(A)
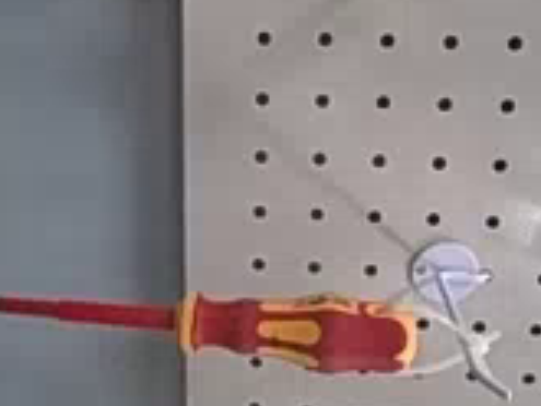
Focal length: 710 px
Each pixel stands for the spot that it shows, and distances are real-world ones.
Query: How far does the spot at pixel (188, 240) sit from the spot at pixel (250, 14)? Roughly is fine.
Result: about 12cm
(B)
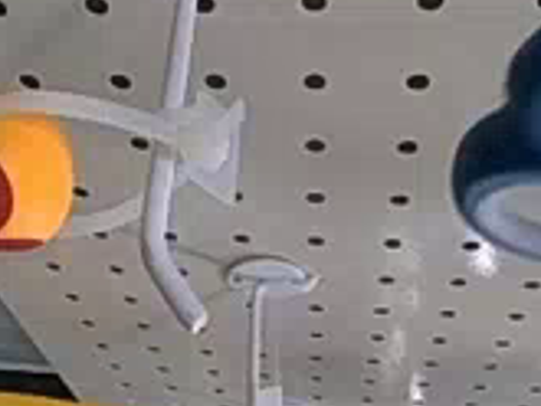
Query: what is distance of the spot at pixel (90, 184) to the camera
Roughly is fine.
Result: about 26cm
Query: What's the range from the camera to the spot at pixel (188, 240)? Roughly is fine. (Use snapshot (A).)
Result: about 37cm
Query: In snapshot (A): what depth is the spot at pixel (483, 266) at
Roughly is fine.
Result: about 37cm
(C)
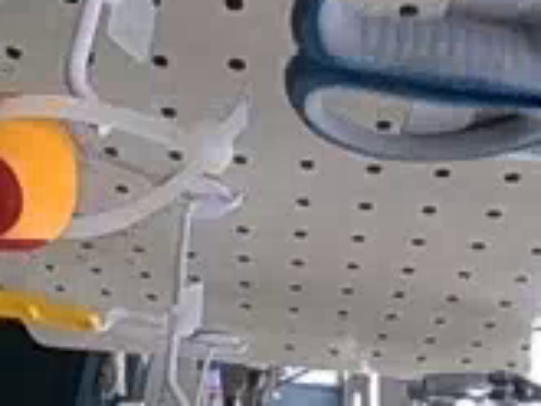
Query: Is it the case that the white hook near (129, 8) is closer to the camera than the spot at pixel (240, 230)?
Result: yes
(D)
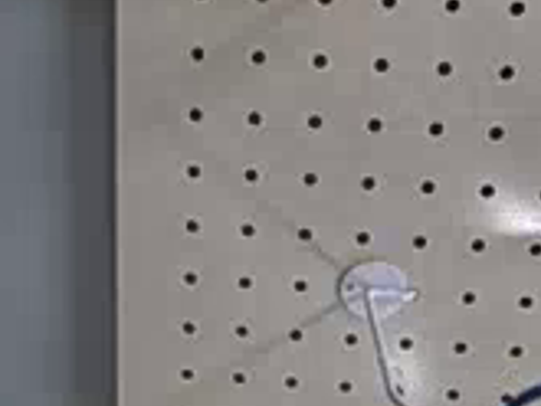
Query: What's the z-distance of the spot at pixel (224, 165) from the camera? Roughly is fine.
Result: about 35cm
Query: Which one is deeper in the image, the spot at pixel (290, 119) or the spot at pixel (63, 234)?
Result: the spot at pixel (63, 234)
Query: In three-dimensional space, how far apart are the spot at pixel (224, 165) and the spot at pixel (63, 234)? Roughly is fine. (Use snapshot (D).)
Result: about 11cm
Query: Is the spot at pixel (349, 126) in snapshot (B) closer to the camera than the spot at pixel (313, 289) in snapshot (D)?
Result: yes
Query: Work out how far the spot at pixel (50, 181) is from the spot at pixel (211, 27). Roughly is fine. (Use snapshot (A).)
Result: about 13cm
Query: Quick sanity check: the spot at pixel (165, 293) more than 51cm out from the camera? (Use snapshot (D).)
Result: no
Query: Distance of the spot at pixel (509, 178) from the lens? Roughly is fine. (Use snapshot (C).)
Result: about 31cm
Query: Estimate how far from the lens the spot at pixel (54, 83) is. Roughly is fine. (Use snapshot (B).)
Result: about 21cm
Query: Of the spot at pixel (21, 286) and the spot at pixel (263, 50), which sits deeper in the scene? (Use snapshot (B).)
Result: the spot at pixel (21, 286)
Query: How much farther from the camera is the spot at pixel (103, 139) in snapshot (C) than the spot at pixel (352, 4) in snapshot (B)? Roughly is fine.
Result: 12cm
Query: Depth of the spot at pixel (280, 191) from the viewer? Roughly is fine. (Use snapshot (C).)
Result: about 33cm
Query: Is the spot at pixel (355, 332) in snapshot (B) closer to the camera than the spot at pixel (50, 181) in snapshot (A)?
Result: yes
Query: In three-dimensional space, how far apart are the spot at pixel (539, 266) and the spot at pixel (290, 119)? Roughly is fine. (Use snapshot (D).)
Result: about 15cm
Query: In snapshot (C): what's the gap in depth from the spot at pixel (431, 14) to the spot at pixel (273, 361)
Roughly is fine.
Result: about 27cm
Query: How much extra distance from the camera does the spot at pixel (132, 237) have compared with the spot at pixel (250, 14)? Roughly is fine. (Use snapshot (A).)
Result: about 7cm
